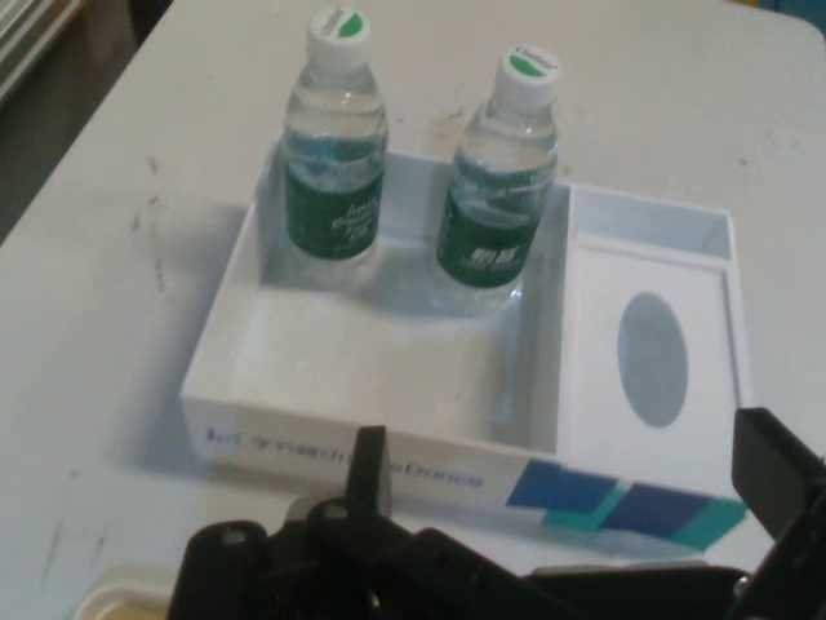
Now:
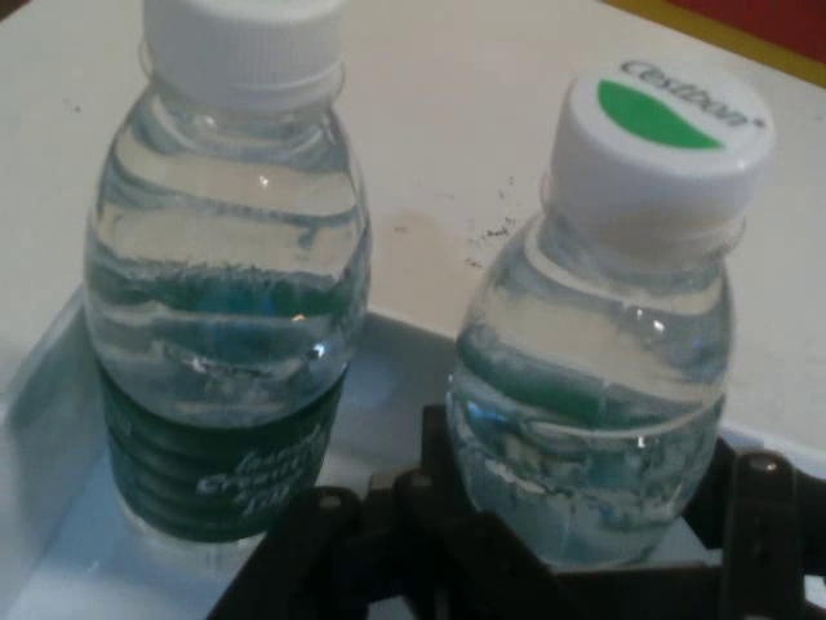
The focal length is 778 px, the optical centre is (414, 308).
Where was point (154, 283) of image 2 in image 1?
[313, 137]
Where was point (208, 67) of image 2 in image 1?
[328, 61]
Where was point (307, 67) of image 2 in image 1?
[357, 56]
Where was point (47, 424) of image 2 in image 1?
[263, 215]
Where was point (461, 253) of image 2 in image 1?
[436, 129]
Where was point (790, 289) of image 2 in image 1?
[636, 122]
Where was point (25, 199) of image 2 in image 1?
[199, 132]
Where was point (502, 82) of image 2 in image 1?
[451, 19]
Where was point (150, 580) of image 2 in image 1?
[310, 290]
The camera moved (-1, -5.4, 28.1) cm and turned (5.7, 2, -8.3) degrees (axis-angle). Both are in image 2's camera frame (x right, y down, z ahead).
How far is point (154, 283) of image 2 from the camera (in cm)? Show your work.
Match in image 1: (313, 137)
Lens distortion: small
Corrected for the turn = (313, 137) rotated by (-5.7, -2, 8.3) degrees = (307, 201)
Parallax in x = 307 - 154 = 153 px
Pixels from centre = 307 - 414 = -107 px
Depth = (focal length * move right - pixels from centre * move ahead) / parallax = (778 * (-1) - (-107) * 28.1) / 153 = (-778 - (-3006.7)) / 153 = 2228.7 / 153 = 14.6 cm
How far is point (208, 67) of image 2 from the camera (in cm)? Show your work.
Match in image 1: (328, 61)
Lens distortion: small
Corrected for the turn = (328, 61) rotated by (-5.7, -2, 8.3) degrees = (333, 131)
Parallax in x = 333 - 208 = 125 px
Pixels from centre = 333 - 414 = -81 px
Depth = (focal length * move right - pixels from centre * move ahead) / parallax = (778 * (-1) - (-81) * 28.1) / 125 = (-778 - (-2276.1)) / 125 = 1498.1 / 125 = 12.0 cm
